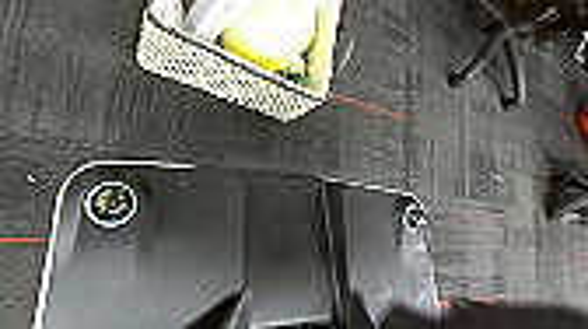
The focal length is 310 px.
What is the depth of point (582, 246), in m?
1.727
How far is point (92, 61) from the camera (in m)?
0.618
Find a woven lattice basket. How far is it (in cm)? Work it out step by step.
Pixel: (187, 61)
Edge pixels: (141, 37), (303, 112)
Size in the image = √((303 − 141)² + (112 − 37)²) = 179 px
Real size ≈ 36.7 cm
Depth = focal length × real size ÷ size in the image = 310 × 36.7 ÷ 179 = 63.6 cm
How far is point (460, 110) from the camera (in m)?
1.259
